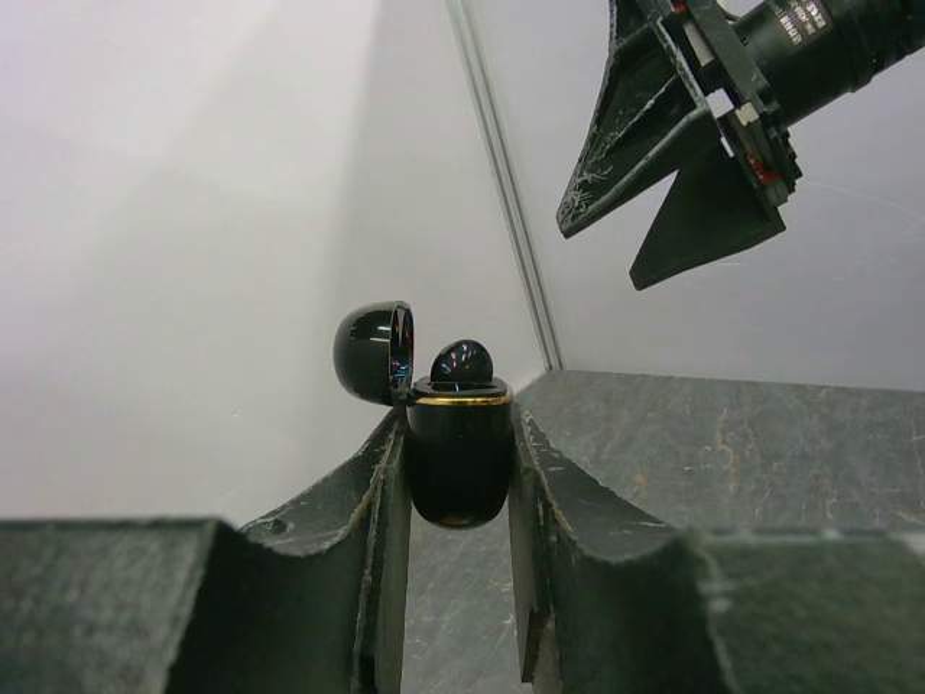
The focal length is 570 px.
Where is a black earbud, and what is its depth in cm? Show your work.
Location: (463, 363)
Opposite edges: (434, 362), (490, 362)
Apparent size = 490 - 434 = 56 px
Real size ≈ 1.4 cm
Depth = focal length * real size / apparent size = 570 * 1.4 / 56 = 14.2 cm
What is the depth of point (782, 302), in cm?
78.3
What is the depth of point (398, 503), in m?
0.102
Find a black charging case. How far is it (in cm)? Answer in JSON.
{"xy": [458, 466], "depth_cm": 11.8}
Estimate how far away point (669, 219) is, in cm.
32.9
